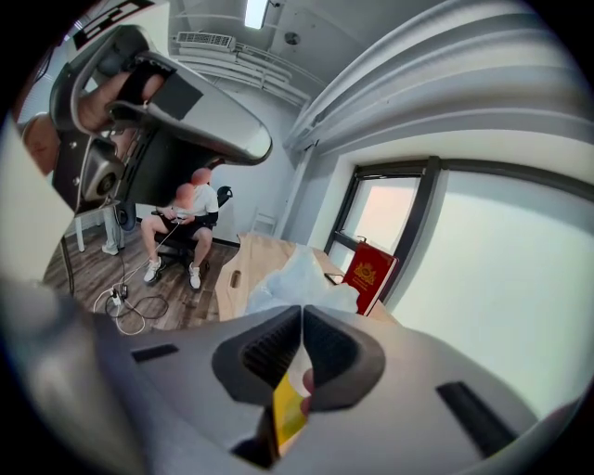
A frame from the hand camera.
Seen from the camera, point (393, 123) lies at a depth of 32.4 inches.
From the viewpoint of this photo, the tissue seen at (297, 279) is 4.9 inches away.
The depth gap between point (400, 288) and the farther point (277, 112) is 44.2 inches.
The picture puts point (389, 303) at a depth of 36.1 inches.
Looking through the camera, point (219, 184) is about 83.3 inches away.
